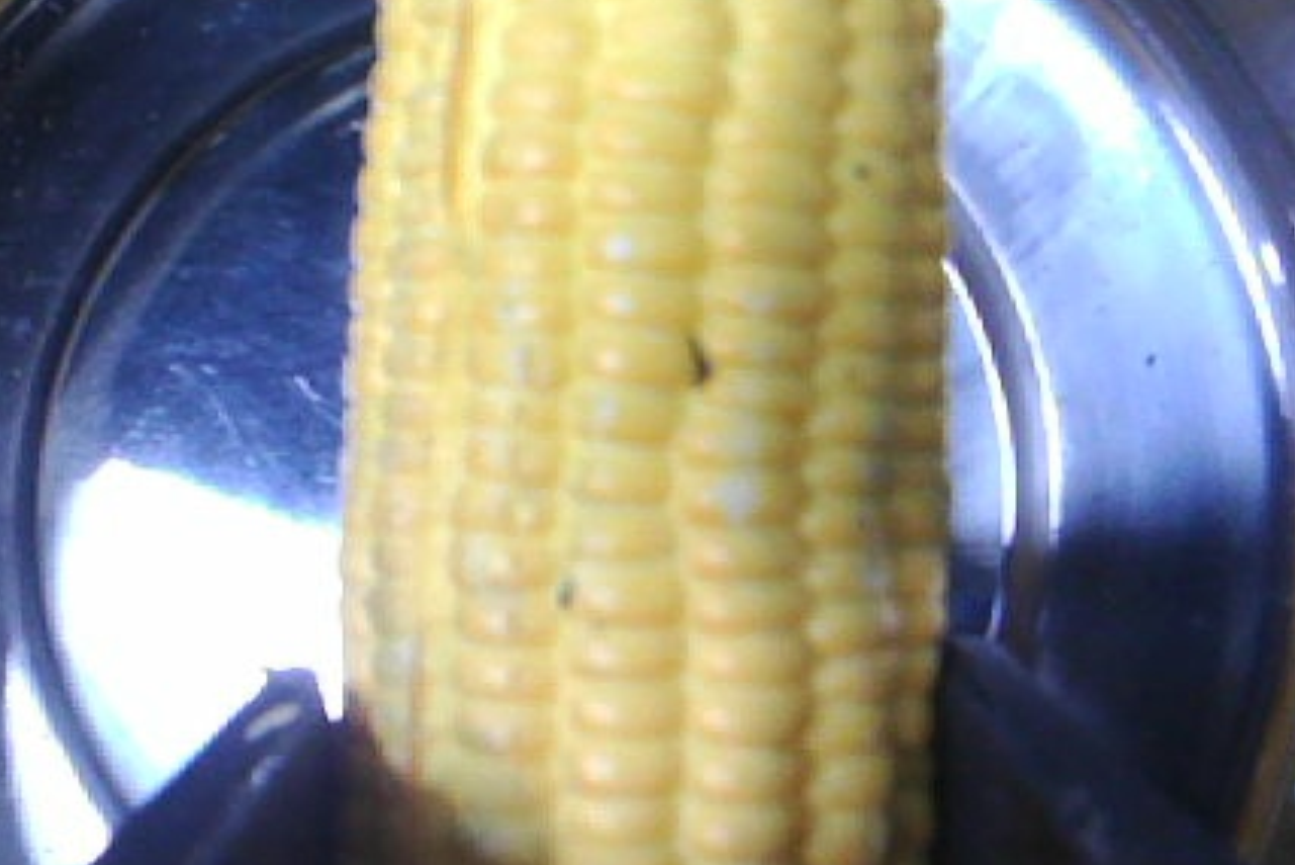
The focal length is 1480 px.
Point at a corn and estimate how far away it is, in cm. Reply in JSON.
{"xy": [644, 459], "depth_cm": 9.0}
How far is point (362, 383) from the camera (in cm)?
10.2
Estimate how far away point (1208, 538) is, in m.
0.166
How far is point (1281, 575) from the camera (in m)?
0.160
